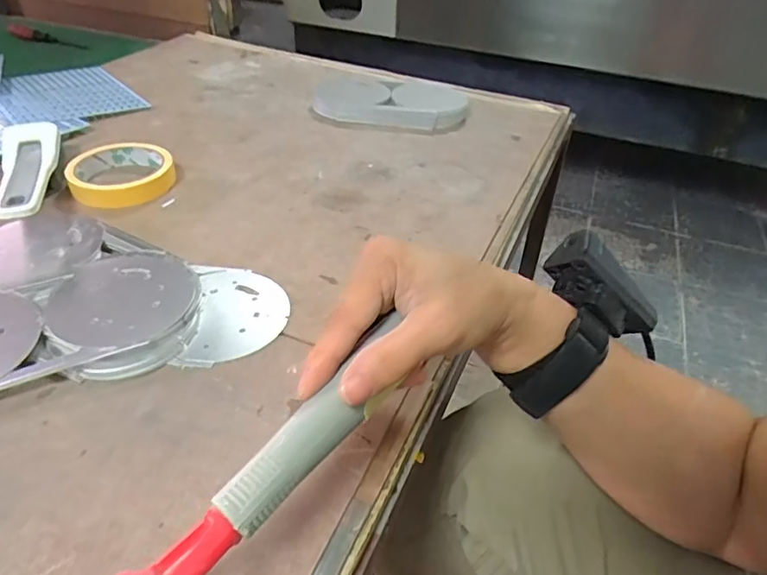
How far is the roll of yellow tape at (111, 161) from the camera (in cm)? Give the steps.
Opposite edges: (66, 184), (175, 166)
True size ≈ 10.8 cm
Size in pixels = √((175 - 66)² + (184 - 166)²) = 110 px
Focal length ≈ 540 px
Depth = focal length · true size / size in pixels = 540 · 10.8 / 110 = 53.0 cm
